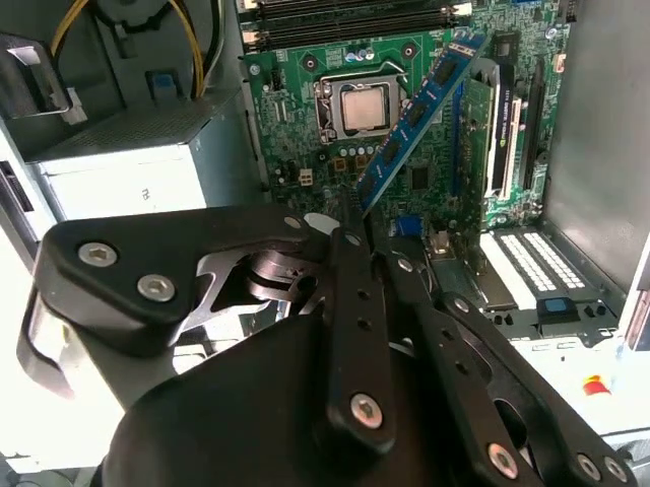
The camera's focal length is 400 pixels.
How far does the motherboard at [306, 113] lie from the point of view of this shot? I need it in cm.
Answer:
The camera is 32.5 cm from the motherboard at [306, 113].
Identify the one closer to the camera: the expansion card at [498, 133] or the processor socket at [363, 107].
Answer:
That's the expansion card.
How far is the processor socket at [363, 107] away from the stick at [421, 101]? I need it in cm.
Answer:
16.5 cm
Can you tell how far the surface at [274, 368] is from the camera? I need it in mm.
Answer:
Close to 75 mm.
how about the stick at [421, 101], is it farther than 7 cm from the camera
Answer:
yes
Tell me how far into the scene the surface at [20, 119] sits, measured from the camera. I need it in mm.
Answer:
Roughly 196 mm.
